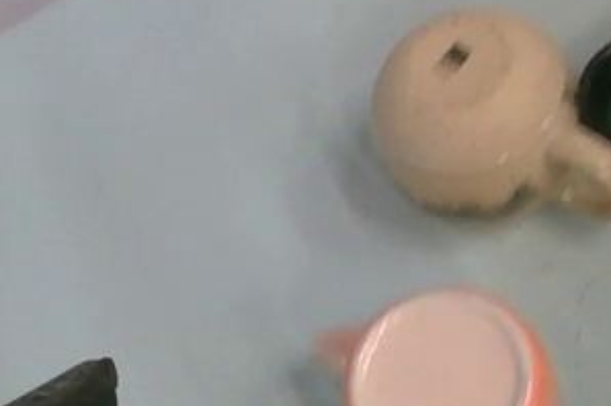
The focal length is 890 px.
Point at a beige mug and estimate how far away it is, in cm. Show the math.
Location: (489, 148)
Opposite edges: (503, 209), (509, 12)
Span in the image = √((509 - 503)² + (209 - 12)²) = 197 px
Actual span ≈ 9.1 cm
Distance from the camera = focal length × actual span / span in the image = 890 × 9.1 / 197 = 41.1 cm
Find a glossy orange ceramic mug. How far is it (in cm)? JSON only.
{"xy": [439, 363], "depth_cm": 34.3}
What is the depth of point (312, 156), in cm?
51.0
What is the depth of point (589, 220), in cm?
44.8
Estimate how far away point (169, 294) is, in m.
0.497
